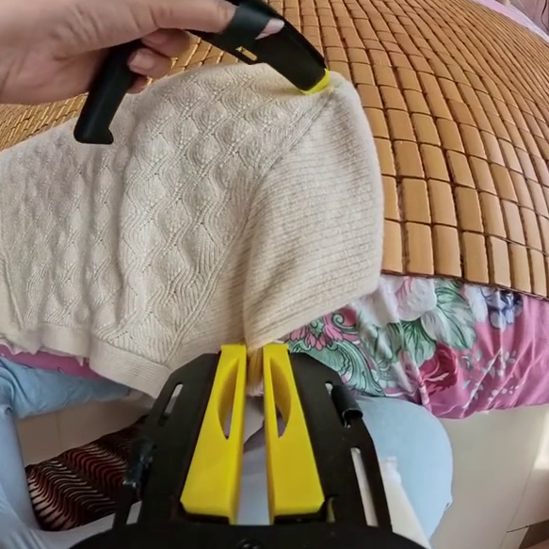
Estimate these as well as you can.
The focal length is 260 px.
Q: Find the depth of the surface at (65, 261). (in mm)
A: Maybe 192 mm.
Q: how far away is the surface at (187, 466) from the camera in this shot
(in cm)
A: Close to 5.4 cm.
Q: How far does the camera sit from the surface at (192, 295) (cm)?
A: 16.1 cm or so.
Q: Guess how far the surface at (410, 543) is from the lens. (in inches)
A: Close to 1.3 in.
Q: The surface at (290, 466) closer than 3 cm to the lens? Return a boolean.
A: false
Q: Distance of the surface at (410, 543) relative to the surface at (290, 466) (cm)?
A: Just about 3.6 cm.
